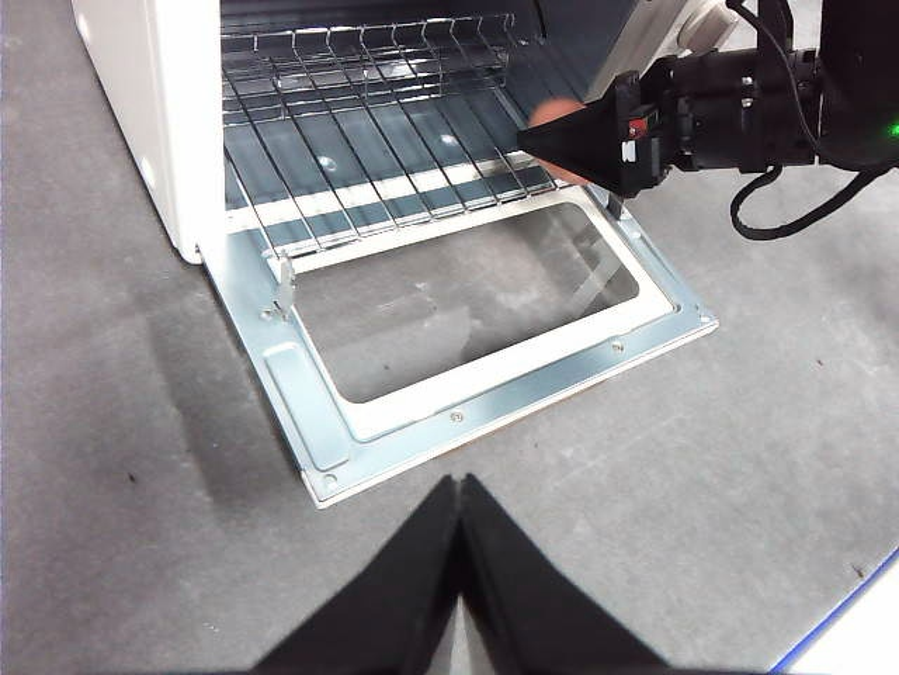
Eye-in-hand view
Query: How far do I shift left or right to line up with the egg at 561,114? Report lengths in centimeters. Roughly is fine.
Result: Close to 6 cm to the right.
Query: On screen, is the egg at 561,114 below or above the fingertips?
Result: The egg at 561,114 appears above the fingertips in the image.
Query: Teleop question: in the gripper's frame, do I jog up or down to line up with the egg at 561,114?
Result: Move up.
